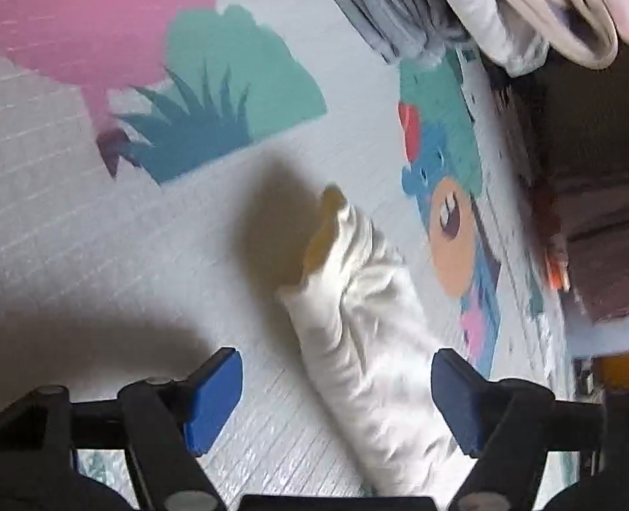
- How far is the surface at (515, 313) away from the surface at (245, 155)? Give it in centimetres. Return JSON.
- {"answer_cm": 58.8}
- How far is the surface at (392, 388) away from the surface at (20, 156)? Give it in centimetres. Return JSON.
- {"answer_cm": 17.3}
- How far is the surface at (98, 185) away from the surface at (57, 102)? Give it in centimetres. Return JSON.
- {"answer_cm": 2.9}
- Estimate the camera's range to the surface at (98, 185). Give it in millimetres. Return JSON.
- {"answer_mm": 140}
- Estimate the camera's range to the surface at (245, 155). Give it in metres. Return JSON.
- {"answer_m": 0.206}
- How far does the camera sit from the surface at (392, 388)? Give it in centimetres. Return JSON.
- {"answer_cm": 21.3}
